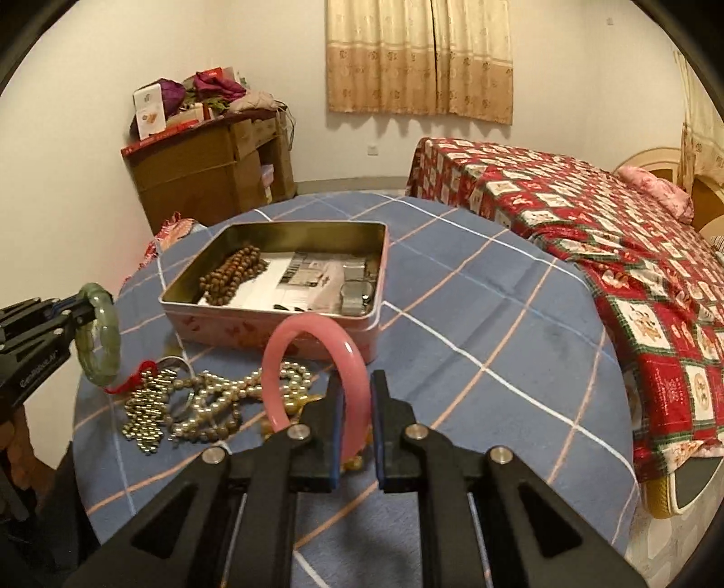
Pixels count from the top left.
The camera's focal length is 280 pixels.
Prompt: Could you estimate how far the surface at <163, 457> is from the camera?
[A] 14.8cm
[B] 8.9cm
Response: A

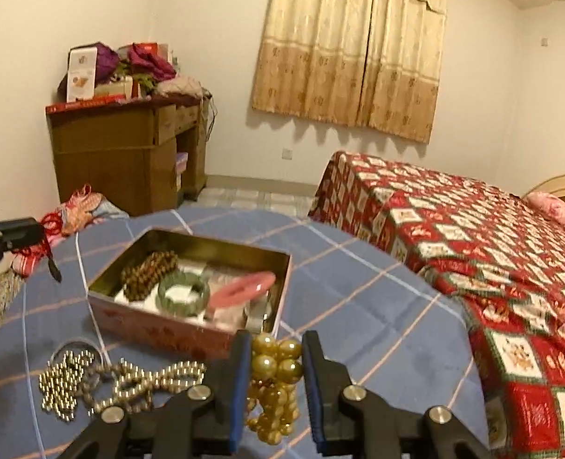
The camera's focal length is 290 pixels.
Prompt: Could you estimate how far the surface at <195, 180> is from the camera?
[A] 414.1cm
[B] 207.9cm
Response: B

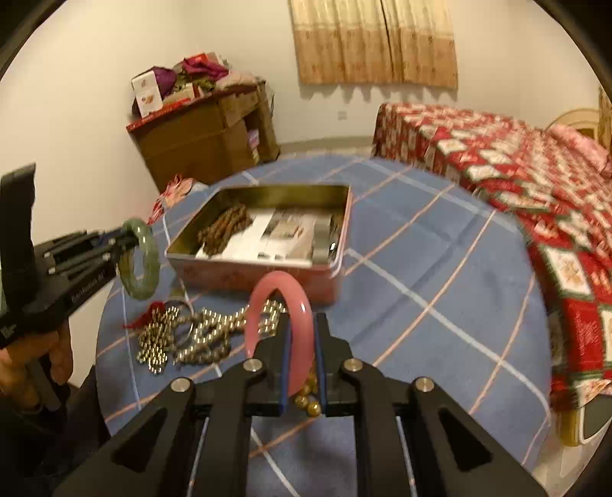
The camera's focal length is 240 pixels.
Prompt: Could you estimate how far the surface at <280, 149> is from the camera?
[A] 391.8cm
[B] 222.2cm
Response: B

